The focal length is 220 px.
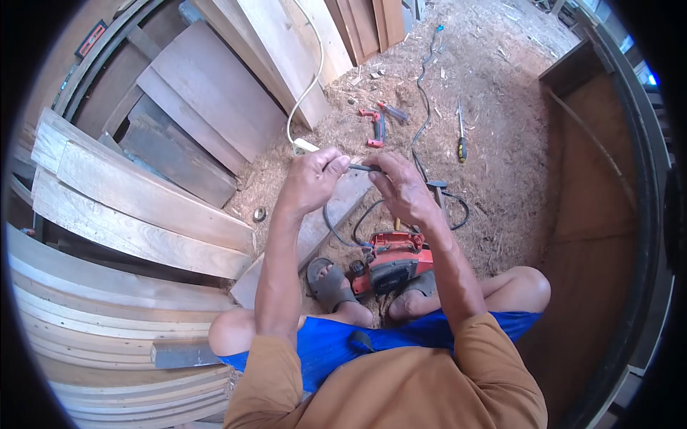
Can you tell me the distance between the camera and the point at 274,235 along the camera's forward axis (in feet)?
1.01

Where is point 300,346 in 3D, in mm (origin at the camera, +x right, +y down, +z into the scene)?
(-90, 270, 400)

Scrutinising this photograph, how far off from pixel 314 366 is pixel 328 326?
0.330 ft

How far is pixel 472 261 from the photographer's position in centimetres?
66.4

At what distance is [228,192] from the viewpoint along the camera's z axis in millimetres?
726

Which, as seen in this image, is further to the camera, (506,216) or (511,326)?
(506,216)

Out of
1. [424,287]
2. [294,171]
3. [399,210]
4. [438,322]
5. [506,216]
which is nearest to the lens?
[294,171]

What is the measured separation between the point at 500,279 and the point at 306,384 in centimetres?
47.9

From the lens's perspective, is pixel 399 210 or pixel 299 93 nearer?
pixel 399 210

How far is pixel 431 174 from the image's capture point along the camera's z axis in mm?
715

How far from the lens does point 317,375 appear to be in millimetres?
380

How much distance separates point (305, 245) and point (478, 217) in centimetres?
60.3

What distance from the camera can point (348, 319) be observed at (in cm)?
55.9

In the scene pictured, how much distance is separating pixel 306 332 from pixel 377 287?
8.98 inches

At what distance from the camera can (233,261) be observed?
1.991 ft

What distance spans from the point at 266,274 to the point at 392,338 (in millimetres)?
311

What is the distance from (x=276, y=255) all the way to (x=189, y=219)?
0.37 meters

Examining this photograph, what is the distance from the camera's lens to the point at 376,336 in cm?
44.9

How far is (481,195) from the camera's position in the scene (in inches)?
27.33

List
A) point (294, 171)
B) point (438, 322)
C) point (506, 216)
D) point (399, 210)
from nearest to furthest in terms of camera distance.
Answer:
point (294, 171) → point (399, 210) → point (438, 322) → point (506, 216)

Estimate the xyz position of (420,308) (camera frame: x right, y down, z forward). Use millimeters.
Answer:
(209, 245, 540)

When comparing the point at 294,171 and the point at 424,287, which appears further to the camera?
the point at 424,287

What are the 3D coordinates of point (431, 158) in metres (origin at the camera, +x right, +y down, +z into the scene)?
(0.309, -0.209, 0.717)
